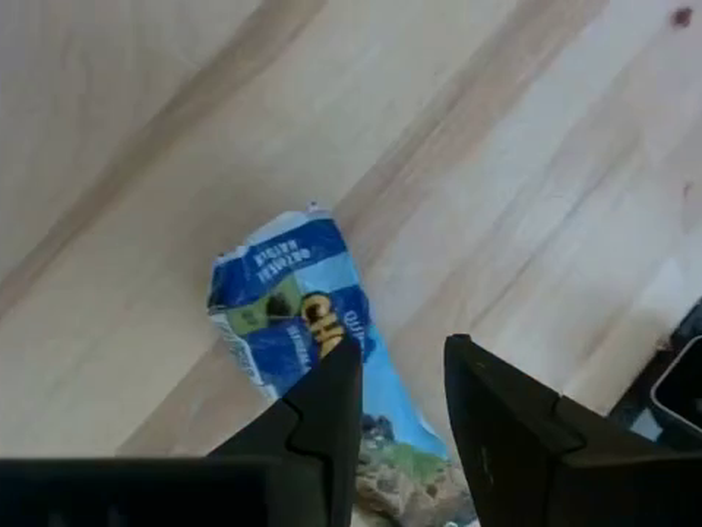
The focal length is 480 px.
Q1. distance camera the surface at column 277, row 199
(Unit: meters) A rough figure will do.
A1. 0.14 meters

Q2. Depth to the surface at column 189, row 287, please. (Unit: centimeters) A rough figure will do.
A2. 14 centimeters

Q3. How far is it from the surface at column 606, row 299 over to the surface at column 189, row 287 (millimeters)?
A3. 188 millimeters

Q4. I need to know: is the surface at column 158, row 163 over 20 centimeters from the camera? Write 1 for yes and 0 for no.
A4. 0

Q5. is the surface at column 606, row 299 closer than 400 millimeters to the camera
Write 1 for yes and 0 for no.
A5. 1

